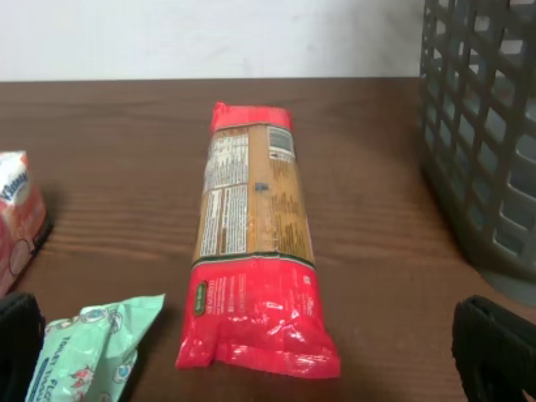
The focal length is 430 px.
How far in front of the tool tip does the red pasta package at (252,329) sit along the tool axis, ignoring sideways offset?
A. 3.3 centimetres B. 5.9 centimetres C. 10.8 centimetres
Answer:
C
what move, relative to the hand itself, reaches the mint packet
A. left 7.9 centimetres, up 10.5 centimetres and forward 7.8 centimetres B. right 7.9 centimetres, down 10.5 centimetres and forward 7.8 centimetres C. right 7.9 centimetres, up 10.5 centimetres and forward 7.8 centimetres D. left 7.9 centimetres, down 10.5 centimetres and forward 7.8 centimetres
Answer:
D
Shift the hand to face the red pasta package: how much over and up or down?
A. right 0.5 centimetres and down 12.0 centimetres B. right 0.5 centimetres and up 12.0 centimetres
Answer:
A
